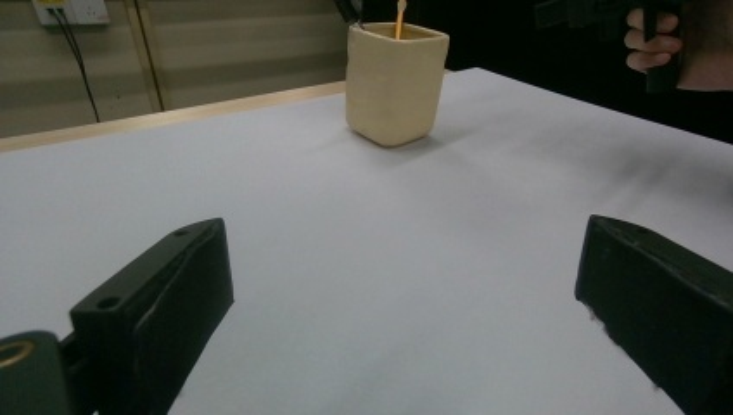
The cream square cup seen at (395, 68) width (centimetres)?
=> Approx. 10.0 centimetres.
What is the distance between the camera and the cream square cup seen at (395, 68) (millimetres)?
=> Approx. 350 millimetres.
